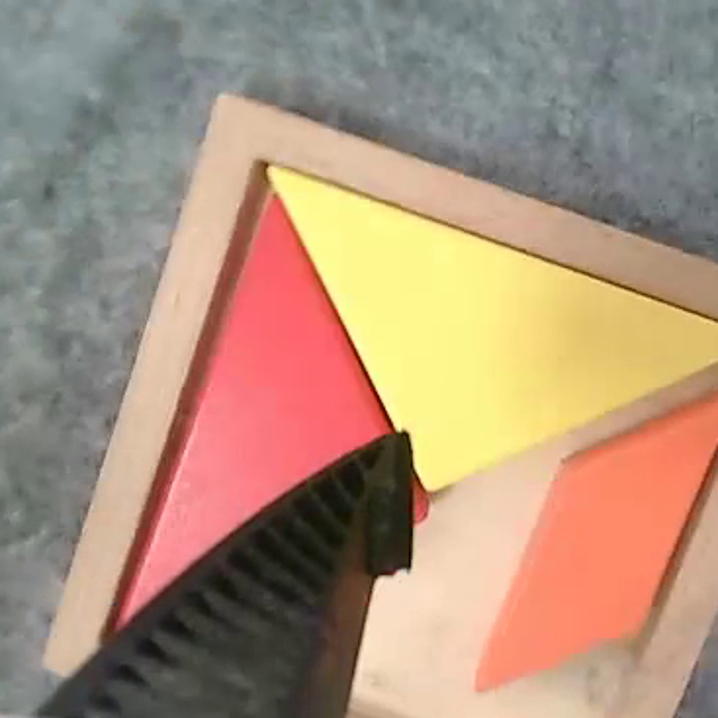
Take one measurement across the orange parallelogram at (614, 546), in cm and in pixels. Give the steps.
True size ~ 2.7 cm
Edges: (538, 515), (668, 569)
Apparent size = sqrt((668 - 538)**2 + (569 - 515)**2) = 141 px
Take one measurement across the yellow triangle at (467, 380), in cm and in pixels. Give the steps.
True size ~ 4.8 cm
Edges: (430, 487), (514, 249)
Apparent size = sqrt((514 - 430)**2 + (487 - 249)**2) = 252 px
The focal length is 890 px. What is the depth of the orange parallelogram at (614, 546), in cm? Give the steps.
Depth = focal length * true size / apparent size = 890 * 2.7 / 141 = 17.0 cm
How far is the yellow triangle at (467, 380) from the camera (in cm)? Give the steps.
Depth = focal length * true size / apparent size = 890 * 4.8 / 252 = 17.0 cm
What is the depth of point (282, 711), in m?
0.081
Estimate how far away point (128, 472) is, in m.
0.177
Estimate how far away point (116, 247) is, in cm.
18.1
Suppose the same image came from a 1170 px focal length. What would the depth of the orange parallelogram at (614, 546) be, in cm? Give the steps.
Depth = focal length * true size / apparent size = 1170 * 2.7 / 141 = 22.4 cm
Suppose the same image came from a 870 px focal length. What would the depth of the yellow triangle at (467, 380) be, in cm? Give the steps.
Depth = focal length * true size / apparent size = 870 * 4.8 / 252 = 16.6 cm
